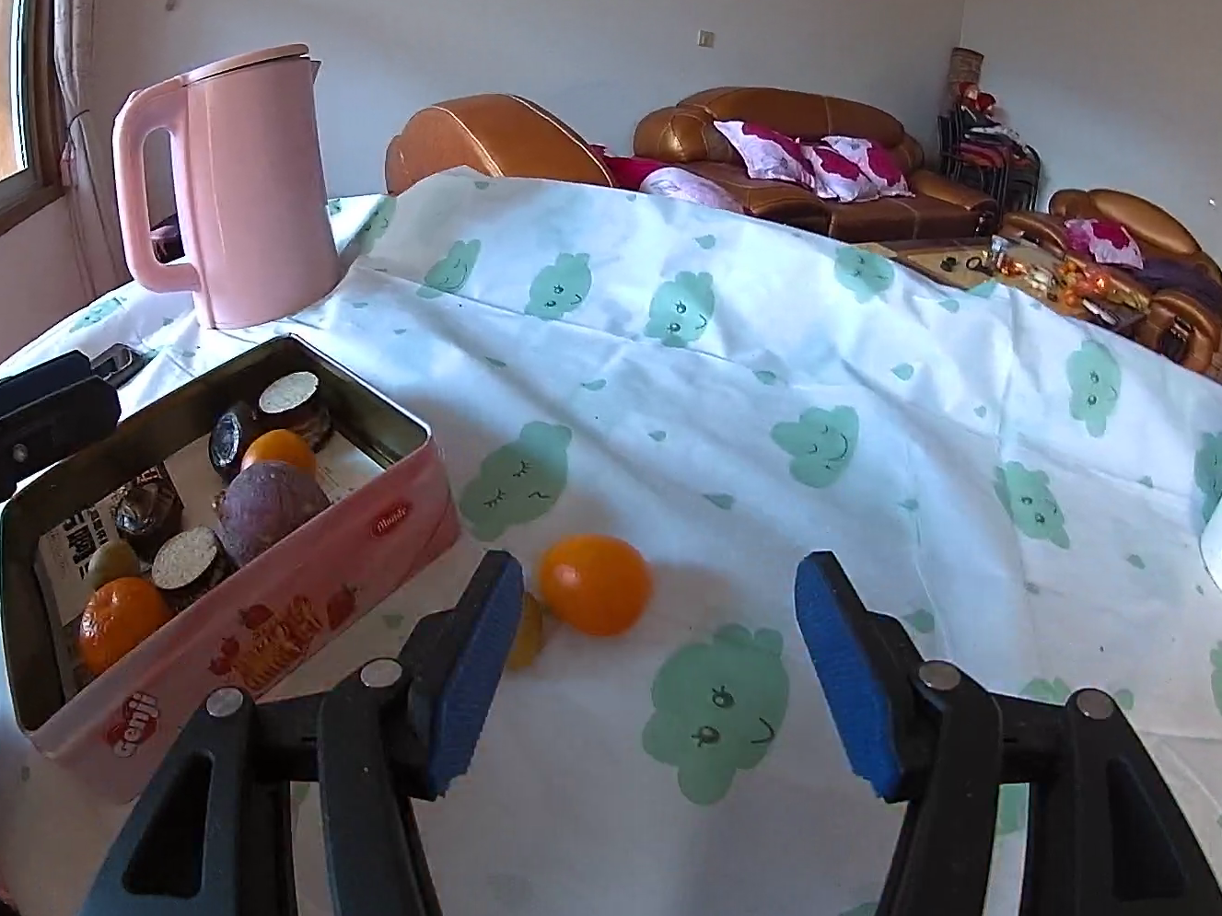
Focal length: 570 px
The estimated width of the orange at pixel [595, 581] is 38 mm.
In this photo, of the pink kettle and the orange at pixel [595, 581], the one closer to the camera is the orange.
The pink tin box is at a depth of 144 mm.
